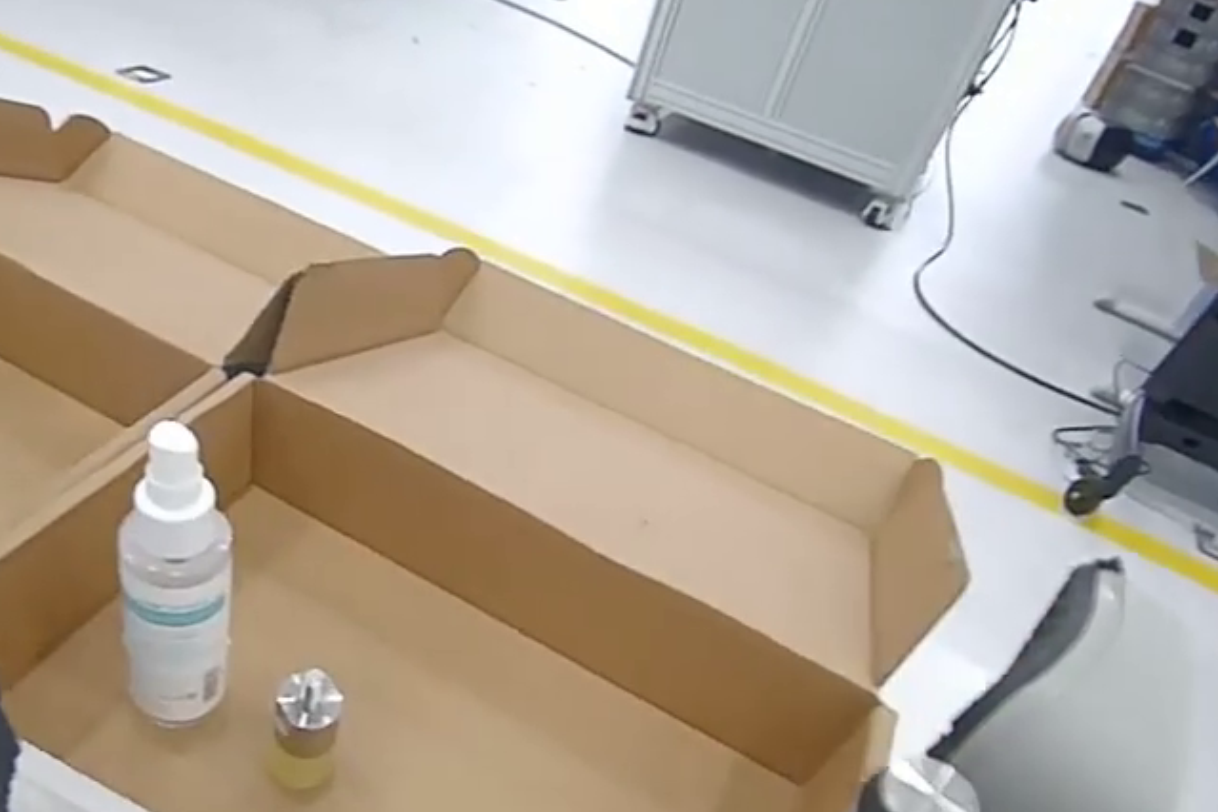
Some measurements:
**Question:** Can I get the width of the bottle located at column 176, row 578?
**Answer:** Approximately 0.038 m.

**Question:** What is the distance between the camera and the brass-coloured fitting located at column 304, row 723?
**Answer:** Approximately 0.338 m.

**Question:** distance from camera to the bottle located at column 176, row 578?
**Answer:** Approximately 0.318 m.

